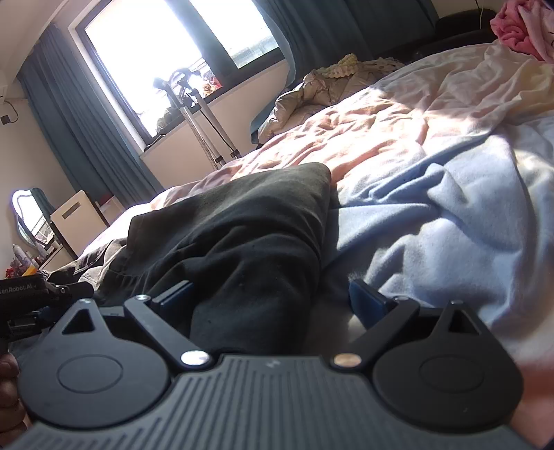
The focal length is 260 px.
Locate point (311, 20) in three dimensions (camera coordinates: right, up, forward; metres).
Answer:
(0.241, 1.218, 1.187)

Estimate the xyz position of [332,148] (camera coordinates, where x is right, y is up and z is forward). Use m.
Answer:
(0.085, 0.103, 0.341)

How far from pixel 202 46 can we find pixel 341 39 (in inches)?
37.01

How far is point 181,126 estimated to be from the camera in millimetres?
1604

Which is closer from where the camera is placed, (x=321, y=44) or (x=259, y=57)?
(x=321, y=44)

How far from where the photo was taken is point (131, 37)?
4.638 ft

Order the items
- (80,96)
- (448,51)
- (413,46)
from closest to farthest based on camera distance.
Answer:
(448,51) → (413,46) → (80,96)

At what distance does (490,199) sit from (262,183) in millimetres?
179

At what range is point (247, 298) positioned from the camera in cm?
11.5

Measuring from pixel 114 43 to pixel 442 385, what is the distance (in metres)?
2.420

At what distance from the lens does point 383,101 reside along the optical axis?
389 mm

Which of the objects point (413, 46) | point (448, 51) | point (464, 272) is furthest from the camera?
point (413, 46)

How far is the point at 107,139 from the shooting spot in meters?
1.568

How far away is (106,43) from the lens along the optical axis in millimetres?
1410

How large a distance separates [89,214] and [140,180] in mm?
532

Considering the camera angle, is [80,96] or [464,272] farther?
[80,96]

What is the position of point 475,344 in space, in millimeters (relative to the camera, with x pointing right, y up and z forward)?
(57, -34, 49)

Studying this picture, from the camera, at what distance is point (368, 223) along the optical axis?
0.554 feet

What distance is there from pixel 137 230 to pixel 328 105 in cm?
100.9

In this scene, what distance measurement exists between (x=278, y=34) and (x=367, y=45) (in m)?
0.561

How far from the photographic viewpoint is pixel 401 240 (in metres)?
0.146

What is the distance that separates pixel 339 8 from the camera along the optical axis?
1134 mm

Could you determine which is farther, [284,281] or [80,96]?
[80,96]
